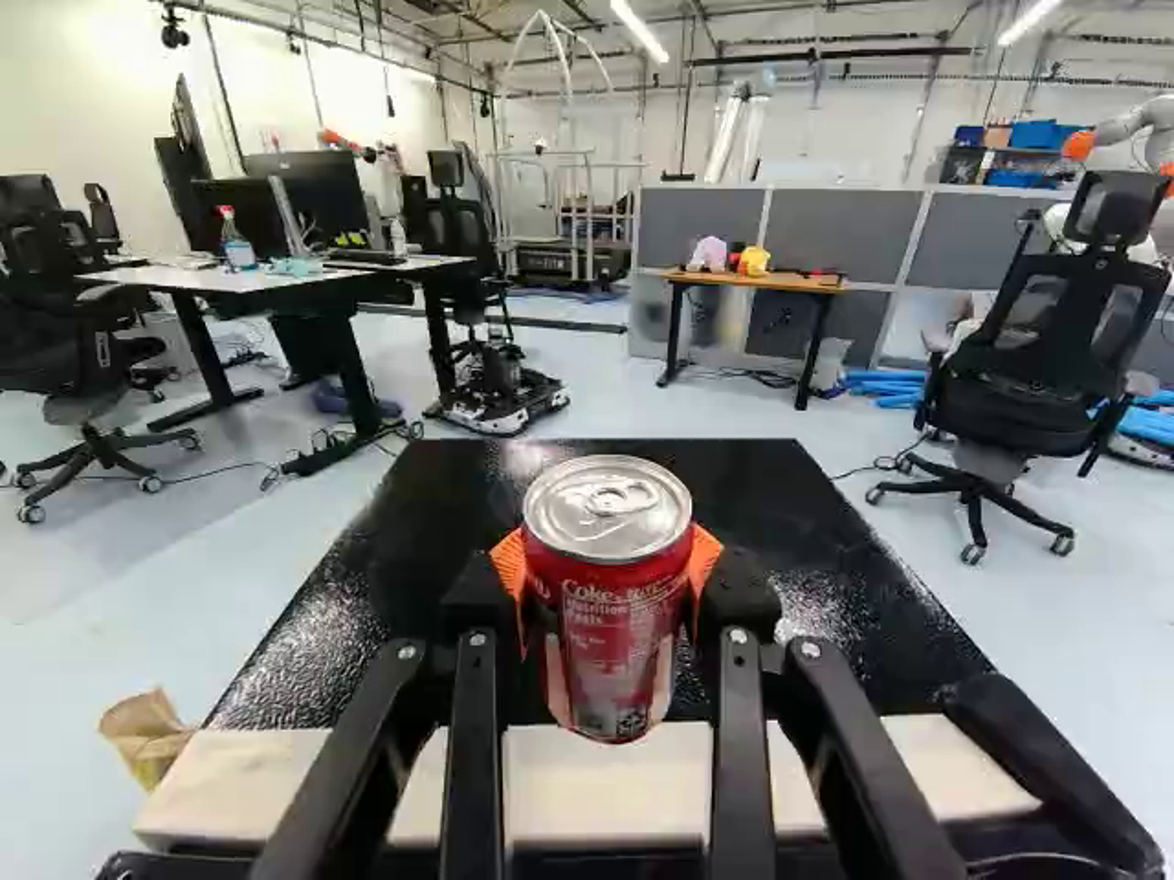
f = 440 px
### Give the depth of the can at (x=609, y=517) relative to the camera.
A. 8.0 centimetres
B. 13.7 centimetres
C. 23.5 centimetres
B

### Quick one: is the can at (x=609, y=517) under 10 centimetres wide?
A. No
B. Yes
B

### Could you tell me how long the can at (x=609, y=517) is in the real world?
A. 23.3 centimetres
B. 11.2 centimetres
B

